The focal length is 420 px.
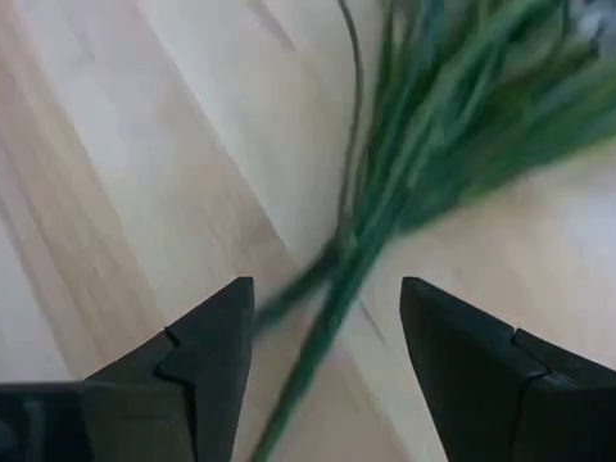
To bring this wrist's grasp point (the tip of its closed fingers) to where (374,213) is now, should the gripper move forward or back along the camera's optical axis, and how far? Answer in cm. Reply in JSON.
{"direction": "forward", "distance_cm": 3.3}

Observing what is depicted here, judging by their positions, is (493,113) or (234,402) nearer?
(234,402)

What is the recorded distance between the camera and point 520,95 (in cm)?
15.5

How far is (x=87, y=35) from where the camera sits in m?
0.169

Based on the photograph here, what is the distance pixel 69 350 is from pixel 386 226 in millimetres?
109

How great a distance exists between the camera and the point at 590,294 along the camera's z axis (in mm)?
142

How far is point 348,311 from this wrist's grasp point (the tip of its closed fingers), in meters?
0.028

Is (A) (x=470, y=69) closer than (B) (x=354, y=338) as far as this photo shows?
No

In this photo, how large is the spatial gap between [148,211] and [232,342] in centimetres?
7.9

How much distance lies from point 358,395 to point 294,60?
12.9 cm

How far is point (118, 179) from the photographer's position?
0.485ft

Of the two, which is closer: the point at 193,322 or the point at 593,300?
the point at 193,322

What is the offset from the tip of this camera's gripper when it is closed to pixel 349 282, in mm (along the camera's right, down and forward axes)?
(6, -1, 27)

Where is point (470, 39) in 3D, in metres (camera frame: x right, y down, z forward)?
(0.061, -0.072, 0.157)

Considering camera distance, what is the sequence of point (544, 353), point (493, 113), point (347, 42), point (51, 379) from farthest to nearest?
point (347, 42) → point (493, 113) → point (51, 379) → point (544, 353)

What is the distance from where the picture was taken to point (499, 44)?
157mm

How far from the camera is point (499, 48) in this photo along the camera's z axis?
6.19 inches

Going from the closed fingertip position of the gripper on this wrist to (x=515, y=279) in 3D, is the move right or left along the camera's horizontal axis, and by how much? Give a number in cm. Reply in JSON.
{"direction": "right", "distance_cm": 6.2}

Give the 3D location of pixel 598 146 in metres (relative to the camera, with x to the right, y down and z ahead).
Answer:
(0.113, -0.033, 0.163)

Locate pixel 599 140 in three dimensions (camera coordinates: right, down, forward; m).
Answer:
(0.113, -0.035, 0.162)

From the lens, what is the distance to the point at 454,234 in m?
0.147

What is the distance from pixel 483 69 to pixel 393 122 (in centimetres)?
4.0

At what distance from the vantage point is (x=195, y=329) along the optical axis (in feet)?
0.248

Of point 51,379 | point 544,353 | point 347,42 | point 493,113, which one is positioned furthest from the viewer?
point 347,42

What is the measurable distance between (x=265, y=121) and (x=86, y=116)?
0.068 metres

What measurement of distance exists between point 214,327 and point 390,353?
7.4 cm

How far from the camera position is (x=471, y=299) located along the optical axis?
13.9 centimetres
